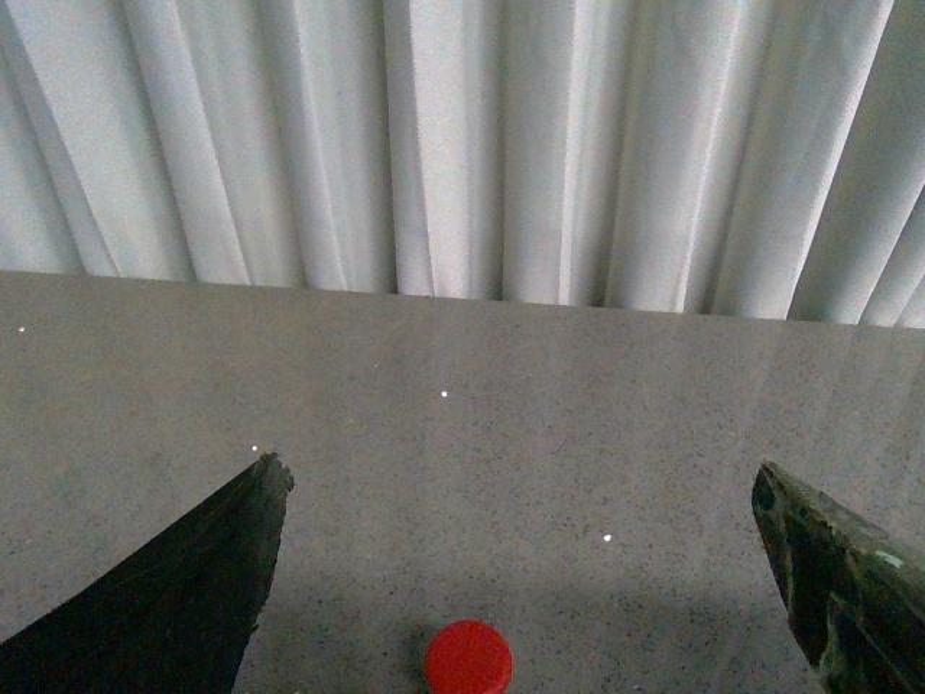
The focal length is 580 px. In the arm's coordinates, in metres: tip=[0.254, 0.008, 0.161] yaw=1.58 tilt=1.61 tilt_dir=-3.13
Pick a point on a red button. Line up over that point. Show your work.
Red button: at (467, 660)
Spot straight below the gripper: below the image
Gap right in the image ≈ -0.003 m
Gap up in the image ≈ 0.076 m
Image right, in the arm's axes = (cos(yaw), sin(yaw)) = (cos(1.58), sin(1.58)) = (-0.009, 1.000)
Image up, in the arm's axes = (-sin(yaw), cos(yaw)) = (-1.000, -0.009)
Move = gap right × image right + gap up × image up = -0.003 × (-0.009, 1.000) + 0.076 × (-1.000, -0.009) = (-0.076, -0.004) m
Target = tip + move = (0.254, 0.008) + (-0.076, -0.004) = (0.178, 0.004) m
Distance to move = √((-0.076)² + (-0.004)²) = 0.076 m
Lined up before the move (within 0.02 m)? 0.076 ≥ 0.02, so no
